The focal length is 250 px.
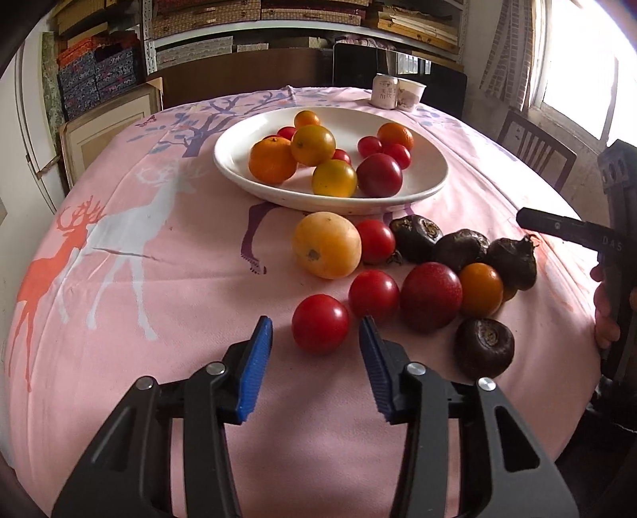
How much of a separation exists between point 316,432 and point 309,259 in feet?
0.31

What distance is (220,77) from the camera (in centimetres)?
88.3

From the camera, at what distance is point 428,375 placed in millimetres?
70

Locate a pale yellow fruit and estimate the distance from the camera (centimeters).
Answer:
(327, 244), 13.7 centimeters

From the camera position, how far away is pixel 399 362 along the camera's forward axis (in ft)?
0.27

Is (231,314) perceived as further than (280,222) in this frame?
No

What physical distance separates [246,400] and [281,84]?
1.34m

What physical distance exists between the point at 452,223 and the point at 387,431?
0.641 ft

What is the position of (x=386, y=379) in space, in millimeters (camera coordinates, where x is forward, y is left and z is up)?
(74, -24, -39)

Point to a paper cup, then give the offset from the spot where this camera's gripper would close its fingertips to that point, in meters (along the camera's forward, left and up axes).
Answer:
(410, 93), offset (0.336, -0.237, 0.454)

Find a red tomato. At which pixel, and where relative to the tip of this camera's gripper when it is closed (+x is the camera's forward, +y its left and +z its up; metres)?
(321, 324), offset (-0.017, -0.003, 0.006)

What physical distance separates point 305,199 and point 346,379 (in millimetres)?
116

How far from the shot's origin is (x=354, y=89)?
618mm

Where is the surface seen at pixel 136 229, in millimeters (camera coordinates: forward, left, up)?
(178, 162, 30)

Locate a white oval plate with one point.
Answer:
(422,185)

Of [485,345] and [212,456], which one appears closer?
[212,456]

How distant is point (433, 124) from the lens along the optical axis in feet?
1.46

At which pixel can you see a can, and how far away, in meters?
[384, 91], 0.468 meters

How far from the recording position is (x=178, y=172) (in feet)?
0.81

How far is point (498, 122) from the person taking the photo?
104.3 centimetres

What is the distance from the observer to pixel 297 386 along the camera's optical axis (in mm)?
113

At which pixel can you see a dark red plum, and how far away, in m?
[431, 296], 0.121 m

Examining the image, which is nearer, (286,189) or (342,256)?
(342,256)
